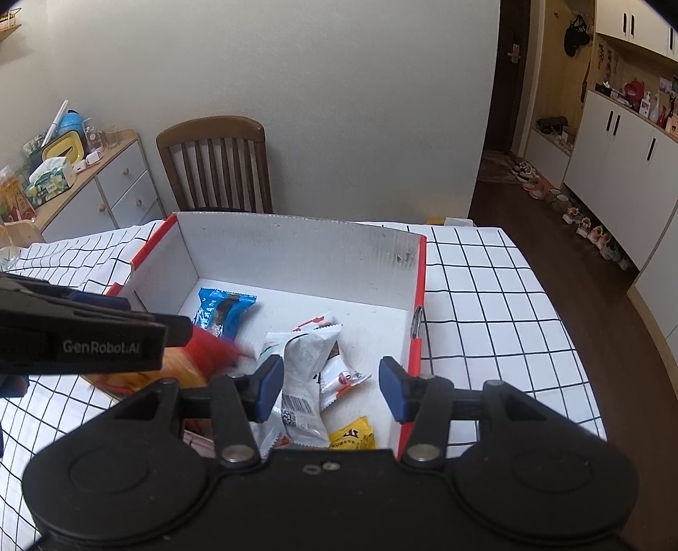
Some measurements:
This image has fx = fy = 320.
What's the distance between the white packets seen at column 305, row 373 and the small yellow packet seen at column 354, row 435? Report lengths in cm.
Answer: About 6.3 cm
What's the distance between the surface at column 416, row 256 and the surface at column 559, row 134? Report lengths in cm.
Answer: About 262.2 cm
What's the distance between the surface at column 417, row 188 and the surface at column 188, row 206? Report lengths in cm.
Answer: About 90.2 cm
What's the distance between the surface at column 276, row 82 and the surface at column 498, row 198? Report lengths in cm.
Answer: About 174.9 cm
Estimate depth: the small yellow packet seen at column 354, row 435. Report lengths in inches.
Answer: About 9.0 in
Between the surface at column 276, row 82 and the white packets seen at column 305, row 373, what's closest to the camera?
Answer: The white packets seen at column 305, row 373
